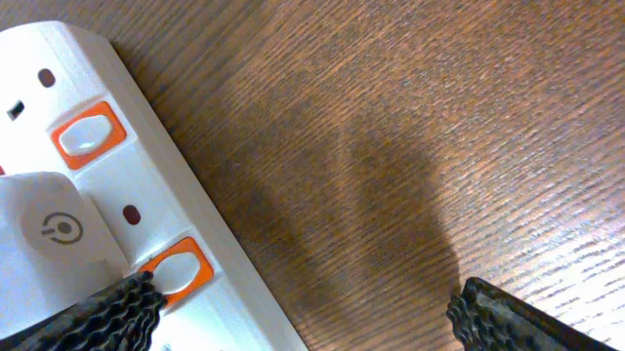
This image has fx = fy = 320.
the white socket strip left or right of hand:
Left
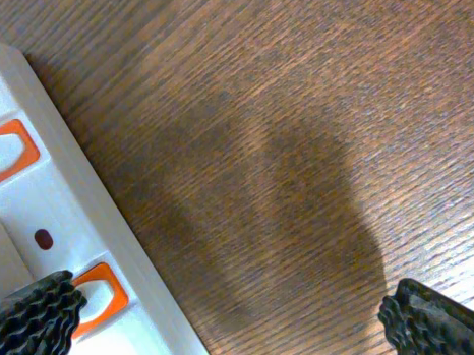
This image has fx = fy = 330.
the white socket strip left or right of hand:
Left
